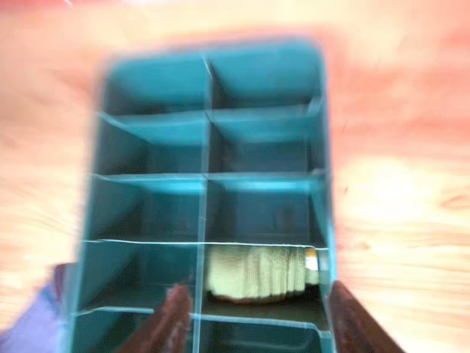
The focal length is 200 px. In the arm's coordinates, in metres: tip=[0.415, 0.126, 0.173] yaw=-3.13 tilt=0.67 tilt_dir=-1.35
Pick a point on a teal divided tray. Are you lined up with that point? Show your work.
Teal divided tray: at (210, 162)
Going straight down, the gripper lands at: (274, 253)
Gap right in the picture ≈ -0.066 m
Gap up in the picture ≈ 0.086 m
Picture right, in the arm's axes = (cos(yaw), sin(yaw)) = (cos(-3.13), sin(-3.13)) = (-1.000, -0.012)
Picture up, in the arm's axes = (-sin(yaw), cos(yaw)) = (0.012, -1.000)
Move = gap right × picture right + gap up × picture up = -0.066 × (-1.000, -0.012) + 0.086 × (0.012, -1.000) = (0.067, -0.085) m
Goal = tip + move = (0.415, 0.126) + (0.067, -0.085) = (0.482, 0.041) m
Length of the move = √(0.067² + (-0.085)²) = 0.108 m
Lined up (within 0.02 m)? 0.108 ≥ 0.02, so no
